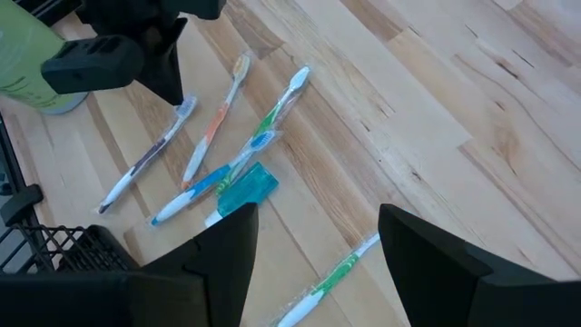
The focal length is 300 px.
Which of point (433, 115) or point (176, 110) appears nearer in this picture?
point (433, 115)

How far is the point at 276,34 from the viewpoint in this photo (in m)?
0.39

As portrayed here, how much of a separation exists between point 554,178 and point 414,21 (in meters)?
0.23

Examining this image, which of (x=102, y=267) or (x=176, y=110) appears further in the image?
(x=176, y=110)

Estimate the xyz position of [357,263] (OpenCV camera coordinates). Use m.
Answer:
(0.069, 0.102, 0.304)

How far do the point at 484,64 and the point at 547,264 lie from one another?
8.51 inches

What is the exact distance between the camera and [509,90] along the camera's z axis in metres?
0.32

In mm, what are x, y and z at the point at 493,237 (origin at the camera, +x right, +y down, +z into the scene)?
(199, 71, 287)

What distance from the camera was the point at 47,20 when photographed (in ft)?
1.55

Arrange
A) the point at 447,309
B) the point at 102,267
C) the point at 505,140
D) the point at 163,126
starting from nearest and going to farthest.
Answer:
the point at 447,309
the point at 505,140
the point at 102,267
the point at 163,126

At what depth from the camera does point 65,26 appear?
47.2 cm

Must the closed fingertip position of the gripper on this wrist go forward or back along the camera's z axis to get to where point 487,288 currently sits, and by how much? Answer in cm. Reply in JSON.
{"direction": "back", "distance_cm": 5.4}

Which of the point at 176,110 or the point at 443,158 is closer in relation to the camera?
the point at 443,158

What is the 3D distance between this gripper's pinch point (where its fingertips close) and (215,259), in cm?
5.2

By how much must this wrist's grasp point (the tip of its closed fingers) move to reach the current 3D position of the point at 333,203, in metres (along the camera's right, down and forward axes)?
(0.036, 0.024, 0.215)

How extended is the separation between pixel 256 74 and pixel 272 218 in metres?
0.19

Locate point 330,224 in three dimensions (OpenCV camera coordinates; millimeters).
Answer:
(43, 65, 319)

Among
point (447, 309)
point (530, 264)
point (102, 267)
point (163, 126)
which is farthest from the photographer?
point (163, 126)

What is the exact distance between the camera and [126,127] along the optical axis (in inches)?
15.79

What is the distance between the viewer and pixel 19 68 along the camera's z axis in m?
0.34

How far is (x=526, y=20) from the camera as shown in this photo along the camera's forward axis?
335 millimetres

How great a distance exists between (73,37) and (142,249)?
1.187ft

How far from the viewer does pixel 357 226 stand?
0.31m

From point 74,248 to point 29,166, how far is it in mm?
164

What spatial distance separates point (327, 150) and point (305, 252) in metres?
0.12

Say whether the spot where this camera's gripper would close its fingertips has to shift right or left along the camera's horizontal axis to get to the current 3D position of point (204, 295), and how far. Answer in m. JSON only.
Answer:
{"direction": "left", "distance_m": 0.028}

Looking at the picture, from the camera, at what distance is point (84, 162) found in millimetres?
399
